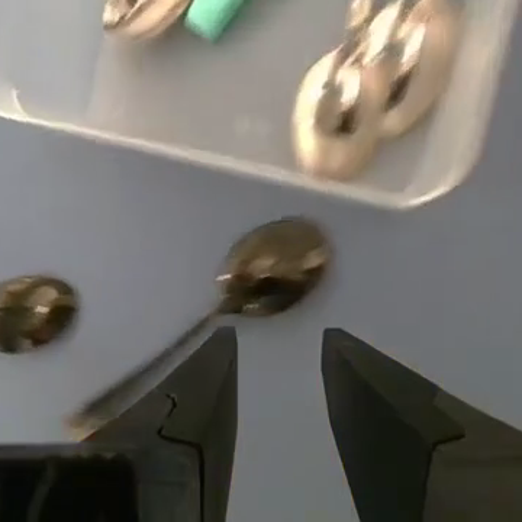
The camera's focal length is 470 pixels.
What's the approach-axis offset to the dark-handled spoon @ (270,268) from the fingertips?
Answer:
4.3 inches.
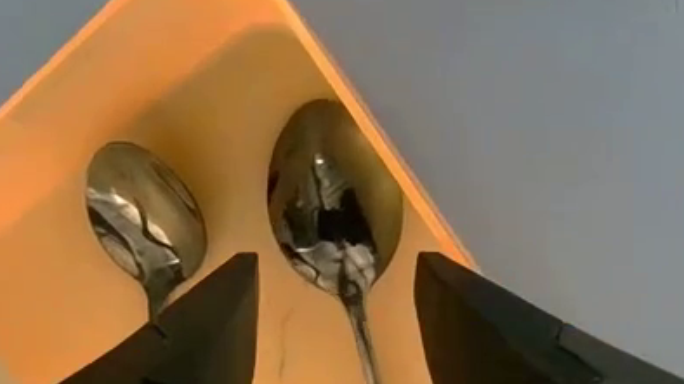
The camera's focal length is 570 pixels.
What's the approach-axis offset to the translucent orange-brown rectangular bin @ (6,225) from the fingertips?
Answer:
3.3 inches.
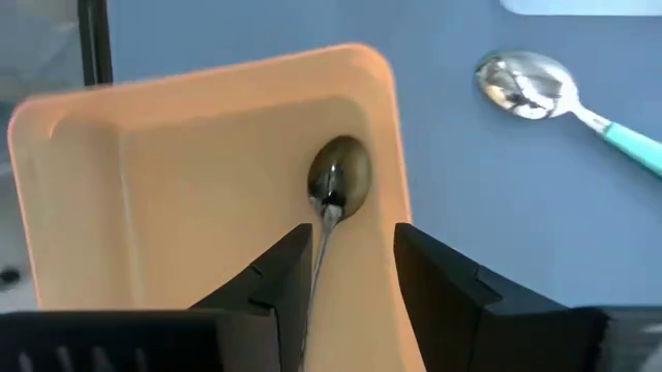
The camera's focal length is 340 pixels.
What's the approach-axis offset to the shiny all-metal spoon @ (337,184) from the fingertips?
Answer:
3.6 inches.
